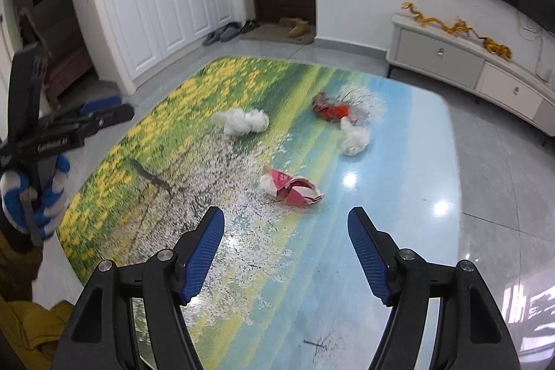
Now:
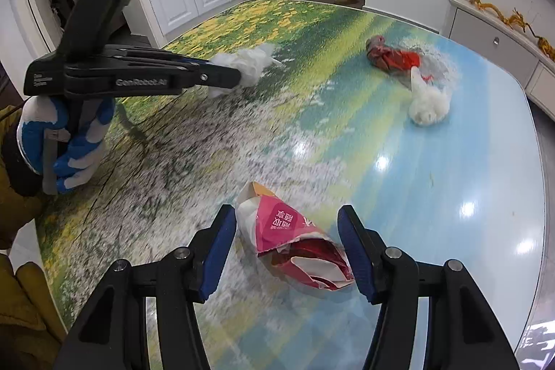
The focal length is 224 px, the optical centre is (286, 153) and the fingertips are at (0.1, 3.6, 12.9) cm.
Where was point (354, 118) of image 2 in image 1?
[306, 158]
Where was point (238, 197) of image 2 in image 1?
[245, 214]
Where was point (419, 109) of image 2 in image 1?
[347, 146]
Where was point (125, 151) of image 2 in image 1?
[153, 195]
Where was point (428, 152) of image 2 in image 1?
[355, 173]
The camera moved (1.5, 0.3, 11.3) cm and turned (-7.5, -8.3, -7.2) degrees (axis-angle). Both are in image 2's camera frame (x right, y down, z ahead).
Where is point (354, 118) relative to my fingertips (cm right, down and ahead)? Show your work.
Match in image 1: (306, 158)
Lens distortion: too large to triangulate
Estimated depth ≈ 17.6 cm
Right of the camera ≈ 5.6 cm
Down from the camera ≈ -2.9 cm
Offset = (right, down, depth) − fingertips = (5.6, -2.9, 17.6) − (0.1, 3.6, 12.9) = (5.5, -6.5, 4.7) cm
Would the fingertips close on that exact spot? no
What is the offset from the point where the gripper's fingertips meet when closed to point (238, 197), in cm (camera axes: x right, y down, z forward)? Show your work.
Match in image 1: (245, 214)
Lens distortion: small
With the camera's turn undone = (245, 214) rotated by (7.5, 8.3, 7.2) degrees = (273, 179)
Parallax in x = 273 − 238 = 35 px
Pixels from centre = 273 − 286 = -13 px
Depth = (focal length × move right − pixels from centre × move ahead) / parallax = (224 × 1.5 − (-13) × 11.3) / 35 = (336 − (-146.9)) / 35 = 482.9 / 35 = 13.8 cm
Right of the camera = (x − centre x) × depth / focal length = (238 − 286) × 13.8 / 224 = -3.0 cm
Down from the camera = (y − centre y) × depth / focal length = (197 − 153) × 13.8 / 224 = 2.7 cm
Offset = (right, down, depth) − fingertips = (-3.0, 2.7, 13.8) − (0.1, 3.6, 12.9) = (-3.1, -0.9, 0.9) cm
Would the fingertips close on that exact spot? maybe
